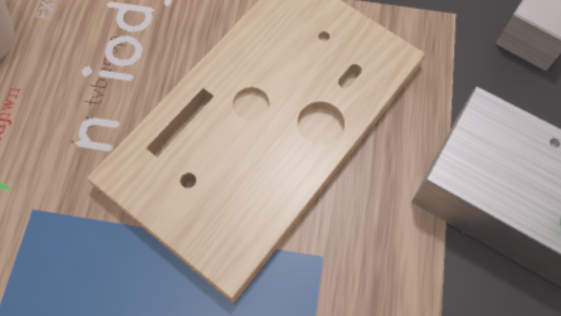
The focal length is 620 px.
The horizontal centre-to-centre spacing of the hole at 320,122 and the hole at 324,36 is 0.05 meters.
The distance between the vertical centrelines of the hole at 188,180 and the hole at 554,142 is 0.16 meters.
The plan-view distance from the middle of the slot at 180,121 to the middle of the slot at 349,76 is 0.08 meters.
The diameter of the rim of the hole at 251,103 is 0.02 meters.
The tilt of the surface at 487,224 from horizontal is 90 degrees.
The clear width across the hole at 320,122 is 0.02 meters.
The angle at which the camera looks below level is 69 degrees.
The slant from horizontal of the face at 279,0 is 0 degrees.
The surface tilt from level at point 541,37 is 89 degrees.
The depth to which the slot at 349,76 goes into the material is 0.01 meters.
